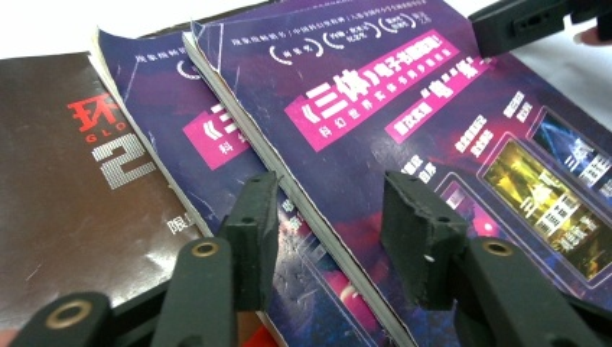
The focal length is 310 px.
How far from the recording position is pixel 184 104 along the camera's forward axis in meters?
0.14

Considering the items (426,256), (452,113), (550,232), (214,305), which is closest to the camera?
(214,305)

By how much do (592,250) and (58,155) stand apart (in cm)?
22.5

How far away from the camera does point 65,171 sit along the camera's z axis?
0.398ft

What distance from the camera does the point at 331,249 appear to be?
0.366ft

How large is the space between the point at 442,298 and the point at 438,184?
0.06 metres

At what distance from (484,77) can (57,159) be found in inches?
8.48

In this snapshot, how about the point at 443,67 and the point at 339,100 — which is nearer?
the point at 339,100

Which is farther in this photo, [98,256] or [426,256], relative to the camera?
[98,256]

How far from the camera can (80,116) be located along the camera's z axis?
0.14m

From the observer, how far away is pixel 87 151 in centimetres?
12.8

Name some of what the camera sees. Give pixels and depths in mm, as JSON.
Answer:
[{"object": "dark brown book", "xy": [65, 180], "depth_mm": 120}]

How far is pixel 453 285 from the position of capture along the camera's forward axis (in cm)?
6.9

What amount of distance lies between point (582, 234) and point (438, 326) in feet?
0.32

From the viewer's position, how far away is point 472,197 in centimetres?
12.5

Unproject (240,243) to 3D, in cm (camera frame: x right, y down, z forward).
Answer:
(-1.4, 1.5, 6.8)

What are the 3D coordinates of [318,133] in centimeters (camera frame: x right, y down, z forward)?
(0.5, -1.6, 12.9)

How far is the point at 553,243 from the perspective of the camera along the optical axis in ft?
0.39
